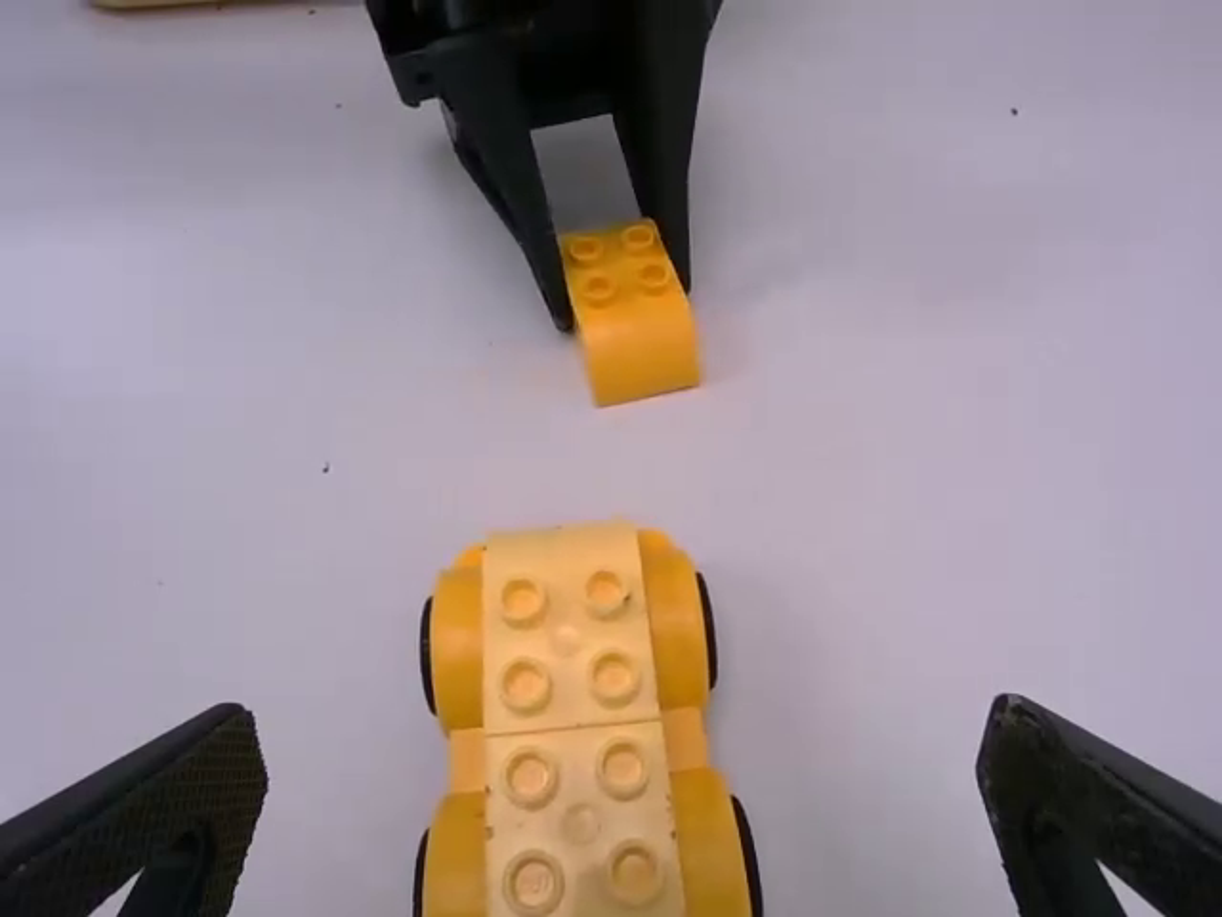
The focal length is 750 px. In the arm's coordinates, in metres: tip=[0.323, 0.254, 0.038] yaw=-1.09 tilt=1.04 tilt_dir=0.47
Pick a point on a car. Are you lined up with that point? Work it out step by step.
Car: pixel (573, 717)
Spot straight below the gripper: (616, 795)
Offset right in the image ≈ -0.008 m
Offset up in the image ≈ 0.013 m
Image right, in the arm's axes = (cos(yaw), sin(yaw)) = (cos(-1.09), sin(-1.09)) = (0.462, -0.887)
Image up, in the arm's axes = (-sin(yaw), cos(yaw)) = (0.887, 0.462)
Move = offset right × image right + offset up × image up = -0.008 × (0.462, -0.887) + 0.013 × (0.887, 0.462) = (0.008, 0.013) m
Goal = tip + move = (0.323, 0.254) + (0.008, 0.013) = (0.331, 0.267) m
Distance to move = √(0.008² + 0.013²) = 0.015 m
Lined up (within 0.02 m)? 0.015 < 0.02, so yes
